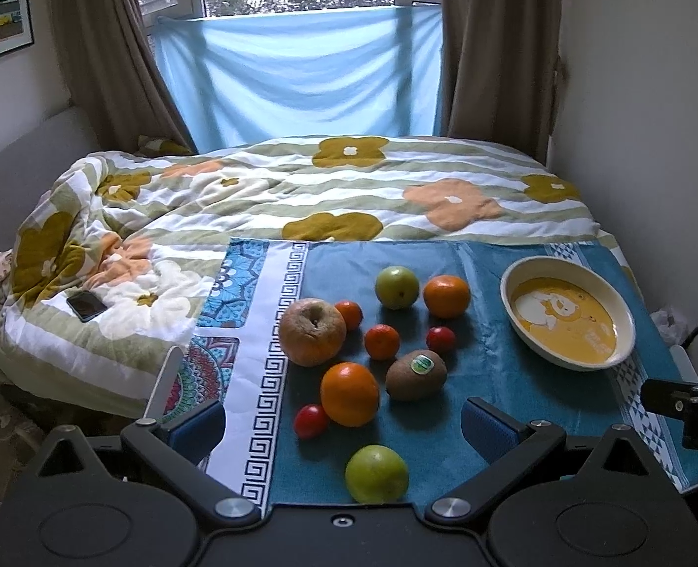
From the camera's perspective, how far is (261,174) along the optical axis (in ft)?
3.914

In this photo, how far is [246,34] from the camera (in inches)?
52.41

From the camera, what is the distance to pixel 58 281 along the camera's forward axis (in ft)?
2.576

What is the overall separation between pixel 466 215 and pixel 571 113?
0.824 m

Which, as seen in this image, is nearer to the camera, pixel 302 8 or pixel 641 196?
pixel 641 196

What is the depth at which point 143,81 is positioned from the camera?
1309 millimetres

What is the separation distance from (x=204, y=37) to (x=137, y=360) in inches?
57.82

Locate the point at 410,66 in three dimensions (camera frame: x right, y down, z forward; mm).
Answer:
(283, -1007, 1469)

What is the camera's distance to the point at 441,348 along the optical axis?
39.3 centimetres

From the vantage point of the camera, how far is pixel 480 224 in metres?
0.950

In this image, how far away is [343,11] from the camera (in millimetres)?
1292

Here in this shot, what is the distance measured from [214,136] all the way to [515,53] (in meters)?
1.451

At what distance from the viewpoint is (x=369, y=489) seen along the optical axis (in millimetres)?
256

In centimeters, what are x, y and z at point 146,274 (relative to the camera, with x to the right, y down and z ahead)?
(-52.2, -3.4, 85.3)

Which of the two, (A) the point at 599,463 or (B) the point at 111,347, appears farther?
(B) the point at 111,347

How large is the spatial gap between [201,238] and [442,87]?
1218mm

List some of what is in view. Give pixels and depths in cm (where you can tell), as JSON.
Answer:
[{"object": "wrinkled apple", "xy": [312, 332], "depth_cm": 35.9}, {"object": "phone", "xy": [86, 305], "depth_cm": 75.8}, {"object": "kiwi", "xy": [416, 375], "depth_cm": 34.2}, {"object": "empty cream bowl", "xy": [618, 322], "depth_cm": 40.2}, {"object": "teal cloth", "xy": [537, 411]}, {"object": "flowered quilt", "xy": [300, 194], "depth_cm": 109.9}]

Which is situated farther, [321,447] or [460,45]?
[460,45]
